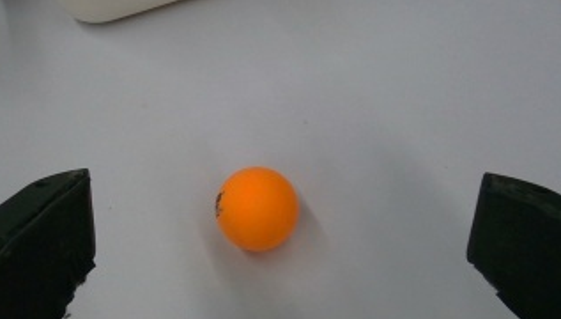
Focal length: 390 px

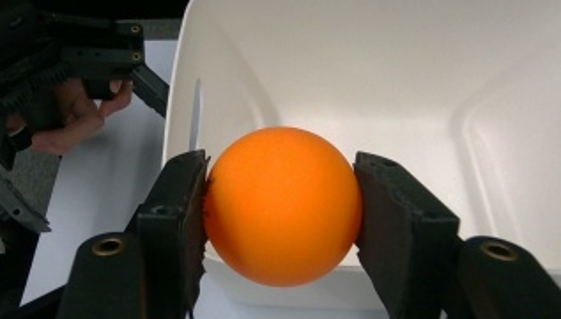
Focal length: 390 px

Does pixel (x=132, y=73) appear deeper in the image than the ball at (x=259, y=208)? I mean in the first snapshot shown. Yes
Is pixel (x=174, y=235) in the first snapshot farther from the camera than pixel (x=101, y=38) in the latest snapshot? No
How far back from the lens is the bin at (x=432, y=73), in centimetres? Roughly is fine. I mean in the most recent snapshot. 32
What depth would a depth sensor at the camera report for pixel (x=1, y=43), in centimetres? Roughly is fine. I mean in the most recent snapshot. 19
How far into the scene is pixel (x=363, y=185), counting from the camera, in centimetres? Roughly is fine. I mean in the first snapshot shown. 22
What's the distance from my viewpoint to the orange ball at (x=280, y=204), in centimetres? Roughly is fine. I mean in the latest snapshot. 8
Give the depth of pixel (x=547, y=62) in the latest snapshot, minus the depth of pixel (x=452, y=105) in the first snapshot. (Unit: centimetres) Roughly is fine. 5
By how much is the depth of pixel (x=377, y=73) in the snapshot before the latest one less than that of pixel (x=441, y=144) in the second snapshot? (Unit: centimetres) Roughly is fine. 9
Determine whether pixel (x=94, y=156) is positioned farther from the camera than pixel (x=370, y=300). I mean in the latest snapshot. Yes
